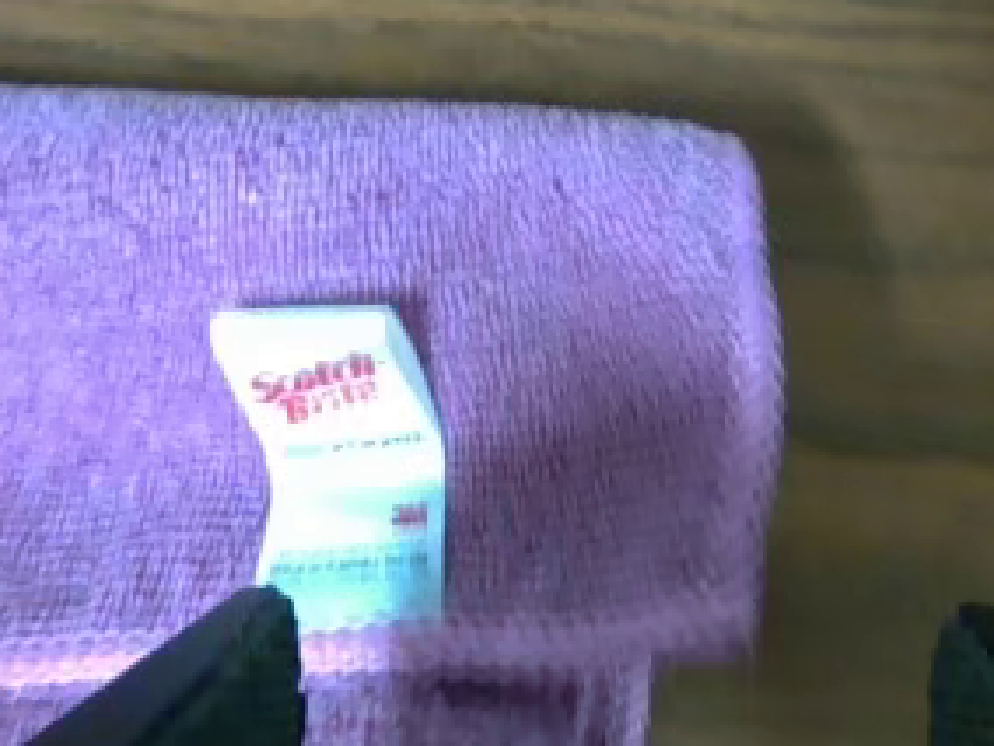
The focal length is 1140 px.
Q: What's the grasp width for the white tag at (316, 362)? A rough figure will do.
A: 2 cm
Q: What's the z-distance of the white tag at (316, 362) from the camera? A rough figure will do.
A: 12 cm
